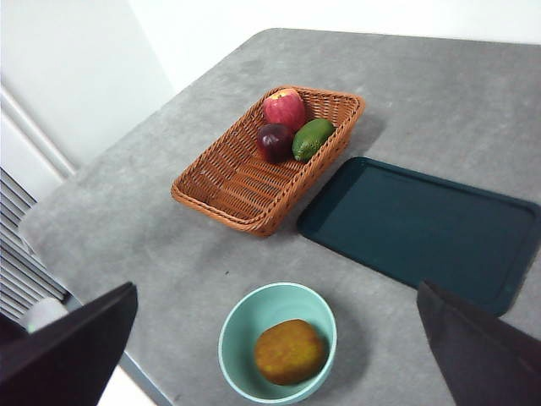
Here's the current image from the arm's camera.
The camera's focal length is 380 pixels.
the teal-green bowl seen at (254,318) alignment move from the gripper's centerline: 2.6 cm left; 20.2 cm down.
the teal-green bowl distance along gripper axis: 24.3 cm.
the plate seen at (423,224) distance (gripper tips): 39.6 cm.
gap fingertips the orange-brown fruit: 27.9 cm.
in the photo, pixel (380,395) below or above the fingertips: Below.
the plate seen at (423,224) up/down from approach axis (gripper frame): 12.7 cm down.
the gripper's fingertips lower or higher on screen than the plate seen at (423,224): Lower.
